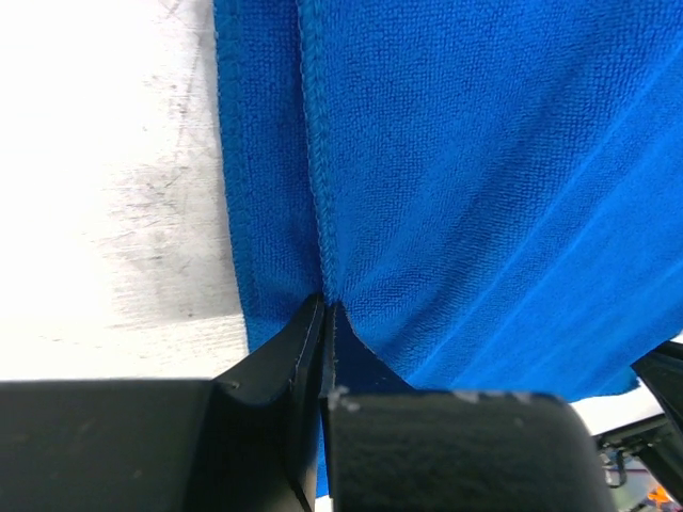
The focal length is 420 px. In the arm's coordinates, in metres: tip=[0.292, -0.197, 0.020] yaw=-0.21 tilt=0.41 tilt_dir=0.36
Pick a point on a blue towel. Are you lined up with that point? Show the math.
Blue towel: at (456, 165)
Going straight down, the gripper lands at: (319, 297)
Offset right in the image ≈ 0.046 m
Offset up in the image ≈ 0.046 m
Image right, in the arm's axes = (cos(yaw), sin(yaw)) = (cos(-0.21), sin(-0.21)) = (0.978, -0.208)
Image up, in the arm's axes = (-sin(yaw), cos(yaw)) = (0.208, 0.978)
Move = offset right × image right + offset up × image up = 0.046 × (0.978, -0.208) + 0.046 × (0.208, 0.978) = (0.055, 0.035) m
Target = tip + move = (0.292, -0.197) + (0.055, 0.035) = (0.347, -0.162) m
Distance to move = √(0.055² + 0.035²) = 0.065 m
Lined up (within 0.02 m)? 0.065 ≥ 0.02, so no
